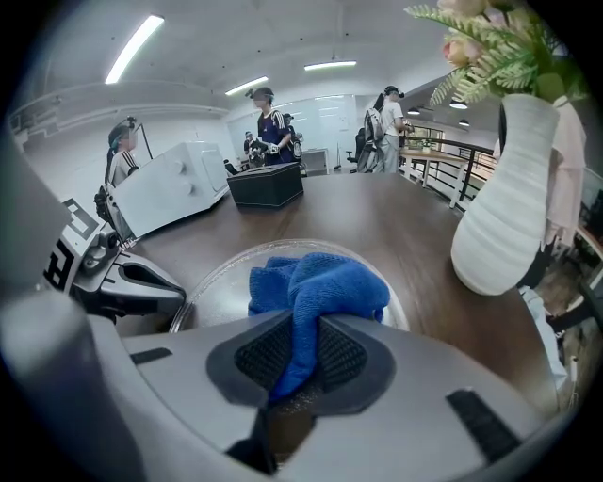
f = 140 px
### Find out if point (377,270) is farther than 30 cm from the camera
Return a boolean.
False

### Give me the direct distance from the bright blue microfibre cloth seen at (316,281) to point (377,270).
roughly 9.9 cm

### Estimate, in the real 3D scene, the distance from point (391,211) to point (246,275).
It's about 29.4 cm.

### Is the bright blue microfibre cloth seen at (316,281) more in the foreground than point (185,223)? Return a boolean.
True

